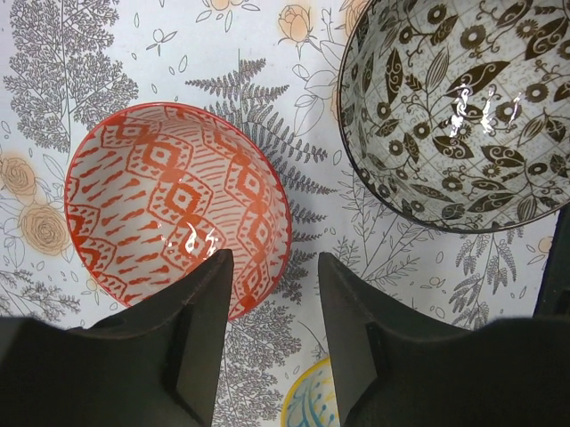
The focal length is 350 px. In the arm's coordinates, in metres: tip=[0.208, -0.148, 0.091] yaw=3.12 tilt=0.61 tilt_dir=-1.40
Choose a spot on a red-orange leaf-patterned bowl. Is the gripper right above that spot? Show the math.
Red-orange leaf-patterned bowl: at (169, 187)
Where the gripper would land: (281, 242)
Offset right in the image ~ -0.074 m
Offset up in the image ~ 0.015 m
Image right, in the arm's axes = (cos(yaw), sin(yaw)) = (cos(3.12), sin(3.12)) = (-1.000, 0.022)
Image up, in the arm's axes = (-sin(yaw), cos(yaw)) = (-0.022, -1.000)
Move = offset right * image right + offset up * image up = -0.074 * (-1.000, 0.022) + 0.015 * (-0.022, -1.000) = (0.074, -0.017) m
Target = tip + move = (0.208, -0.148) + (0.074, -0.017) = (0.282, -0.165) m
Length of the move = sqrt(0.074**2 + (-0.017)**2) = 0.076 m
Lined up (within 0.02 m)? 0.076 >= 0.02, so no
